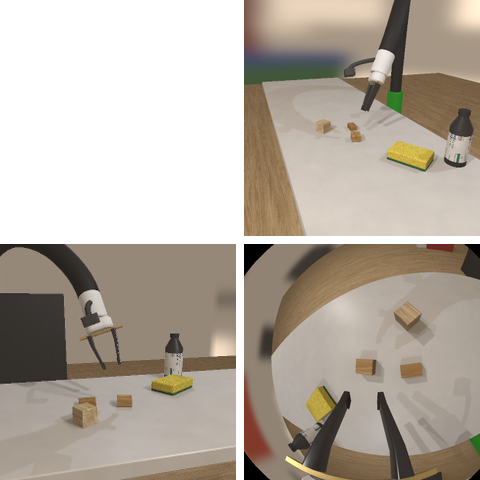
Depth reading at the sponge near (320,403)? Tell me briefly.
The estimated depth of the sponge near (320,403) from the camera is 23.1 cm.

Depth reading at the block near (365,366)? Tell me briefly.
The estimated depth of the block near (365,366) from the camera is 18.5 cm.

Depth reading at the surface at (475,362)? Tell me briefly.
The estimated depth of the surface at (475,362) from the camera is 10.1 cm.

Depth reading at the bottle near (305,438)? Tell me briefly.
The estimated depth of the bottle near (305,438) from the camera is 19.1 cm.

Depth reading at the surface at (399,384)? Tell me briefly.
The estimated depth of the surface at (399,384) from the camera is 17.9 cm.

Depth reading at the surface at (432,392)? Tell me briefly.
The estimated depth of the surface at (432,392) from the camera is 14.9 cm.

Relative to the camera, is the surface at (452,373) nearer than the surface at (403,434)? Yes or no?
yes

